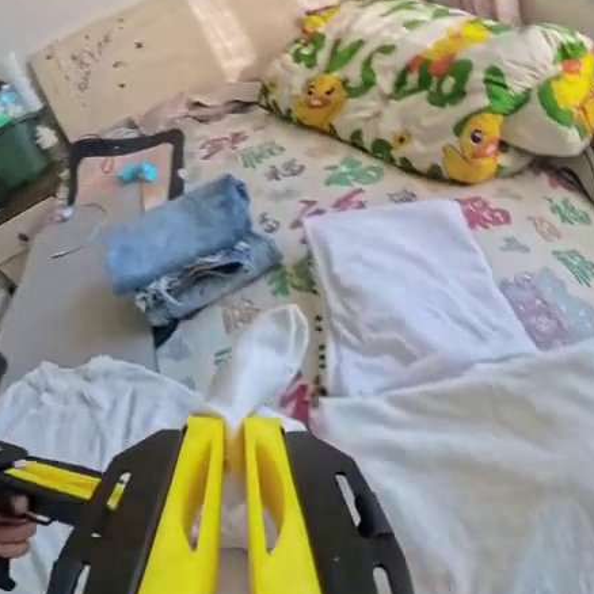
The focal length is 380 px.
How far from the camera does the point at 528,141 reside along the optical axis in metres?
0.823

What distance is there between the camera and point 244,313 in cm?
63.3

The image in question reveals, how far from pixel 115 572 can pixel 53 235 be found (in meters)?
1.334

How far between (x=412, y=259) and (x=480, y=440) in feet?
1.142

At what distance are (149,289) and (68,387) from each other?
229 mm

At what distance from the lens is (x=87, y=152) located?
135.0 cm

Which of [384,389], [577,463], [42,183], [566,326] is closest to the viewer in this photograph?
[577,463]

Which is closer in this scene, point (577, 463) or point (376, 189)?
point (577, 463)

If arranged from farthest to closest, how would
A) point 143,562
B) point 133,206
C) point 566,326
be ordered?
point 133,206
point 566,326
point 143,562

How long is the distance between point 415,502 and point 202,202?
24.09 inches

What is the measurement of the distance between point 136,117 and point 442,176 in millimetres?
1476

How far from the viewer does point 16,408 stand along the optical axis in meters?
0.559

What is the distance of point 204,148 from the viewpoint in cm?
127.2

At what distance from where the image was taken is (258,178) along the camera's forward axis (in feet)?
3.290

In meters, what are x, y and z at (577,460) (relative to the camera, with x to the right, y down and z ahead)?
(0.196, 0.091, 0.208)

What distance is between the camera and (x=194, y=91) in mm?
1609

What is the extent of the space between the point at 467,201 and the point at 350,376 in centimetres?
53.7

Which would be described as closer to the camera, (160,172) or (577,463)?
(577,463)

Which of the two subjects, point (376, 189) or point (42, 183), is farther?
point (42, 183)

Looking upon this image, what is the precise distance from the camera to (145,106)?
5.657 ft

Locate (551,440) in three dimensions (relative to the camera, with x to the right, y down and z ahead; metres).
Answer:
(0.185, 0.085, 0.228)

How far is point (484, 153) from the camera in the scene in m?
0.768

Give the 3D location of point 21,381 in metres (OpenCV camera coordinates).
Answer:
(-0.524, 0.128, 0.593)
